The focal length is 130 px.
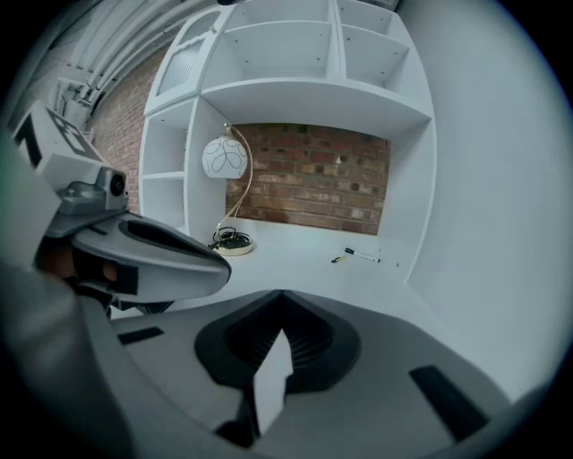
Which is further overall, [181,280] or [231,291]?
[231,291]

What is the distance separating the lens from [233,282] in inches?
11.42

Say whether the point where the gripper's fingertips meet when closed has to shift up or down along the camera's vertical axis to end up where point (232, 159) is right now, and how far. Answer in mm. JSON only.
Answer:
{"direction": "up", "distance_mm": 223}

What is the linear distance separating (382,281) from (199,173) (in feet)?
2.158

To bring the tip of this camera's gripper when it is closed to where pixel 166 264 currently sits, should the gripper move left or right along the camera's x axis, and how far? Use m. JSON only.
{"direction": "left", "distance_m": 0.059}

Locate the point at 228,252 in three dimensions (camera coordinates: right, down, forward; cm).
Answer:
(-17.9, 8.8, 40.5)

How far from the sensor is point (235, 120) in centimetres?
46.4

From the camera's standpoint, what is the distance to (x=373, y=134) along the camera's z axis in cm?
43.4

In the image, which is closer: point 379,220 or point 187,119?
point 187,119

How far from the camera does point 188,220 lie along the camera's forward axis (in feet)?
1.194

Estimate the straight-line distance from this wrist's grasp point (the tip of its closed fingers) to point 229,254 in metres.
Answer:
0.347

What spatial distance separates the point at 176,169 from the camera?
0.520 meters

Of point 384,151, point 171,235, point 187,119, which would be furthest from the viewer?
point 384,151

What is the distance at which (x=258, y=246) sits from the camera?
0.506 meters

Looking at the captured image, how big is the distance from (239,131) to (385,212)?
2.479 feet

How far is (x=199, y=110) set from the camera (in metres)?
0.295

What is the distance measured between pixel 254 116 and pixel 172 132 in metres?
0.387

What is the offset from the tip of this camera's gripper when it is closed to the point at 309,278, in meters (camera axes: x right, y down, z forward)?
(0.071, 0.091, 0.237)

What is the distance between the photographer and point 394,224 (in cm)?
42.0

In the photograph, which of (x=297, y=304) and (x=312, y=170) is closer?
(x=297, y=304)

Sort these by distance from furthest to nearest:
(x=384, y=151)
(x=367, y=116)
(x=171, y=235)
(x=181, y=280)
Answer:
1. (x=384, y=151)
2. (x=367, y=116)
3. (x=171, y=235)
4. (x=181, y=280)

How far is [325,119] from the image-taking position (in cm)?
41.1

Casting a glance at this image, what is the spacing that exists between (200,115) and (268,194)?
40.9 cm

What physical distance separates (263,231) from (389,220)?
1.694ft

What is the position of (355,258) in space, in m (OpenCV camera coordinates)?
(0.273, 0.132, 0.481)

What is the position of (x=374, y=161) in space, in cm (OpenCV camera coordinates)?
(40.6, -28.5, 51.8)

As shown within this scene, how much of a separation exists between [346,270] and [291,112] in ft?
1.846
